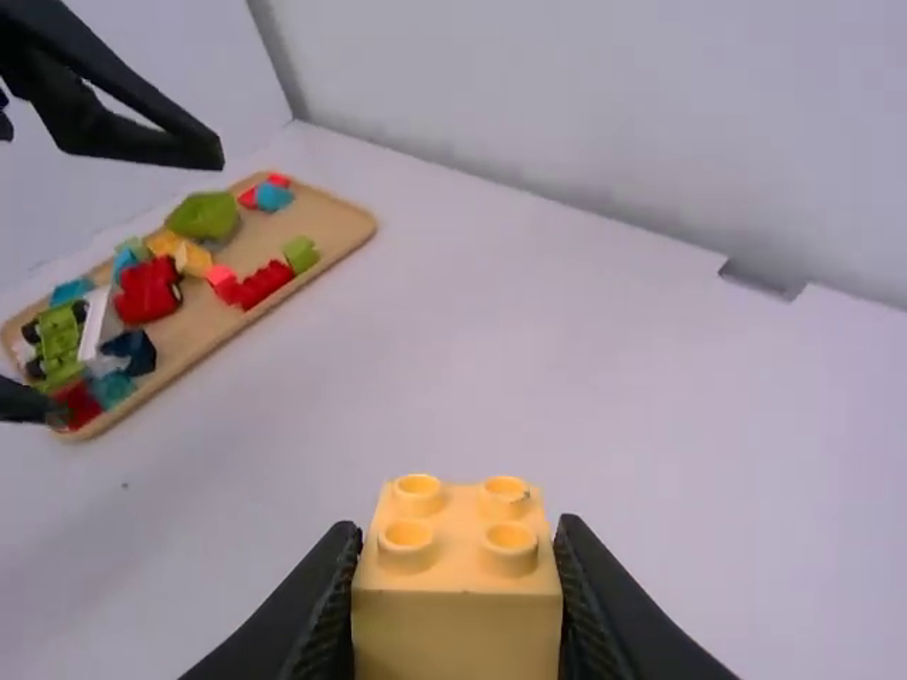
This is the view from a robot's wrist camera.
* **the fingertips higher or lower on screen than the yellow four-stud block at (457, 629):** higher
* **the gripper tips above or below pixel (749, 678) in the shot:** above
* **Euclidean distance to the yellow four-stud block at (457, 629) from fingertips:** 1.4 centimeters
